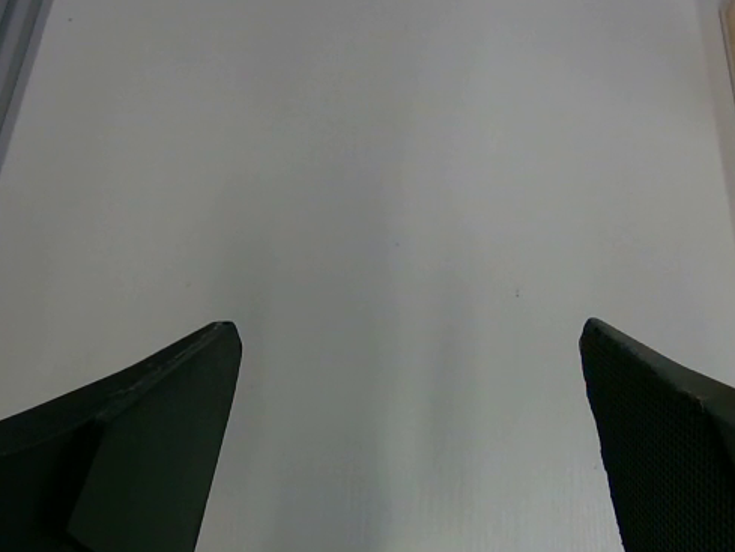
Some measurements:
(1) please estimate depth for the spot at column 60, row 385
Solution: about 36.2 cm
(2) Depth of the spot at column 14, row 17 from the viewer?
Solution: about 45.2 cm
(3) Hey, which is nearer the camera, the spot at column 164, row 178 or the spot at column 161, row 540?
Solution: the spot at column 161, row 540
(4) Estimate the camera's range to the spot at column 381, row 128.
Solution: about 41.9 cm
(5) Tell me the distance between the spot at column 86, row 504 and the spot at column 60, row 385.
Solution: about 31.4 cm
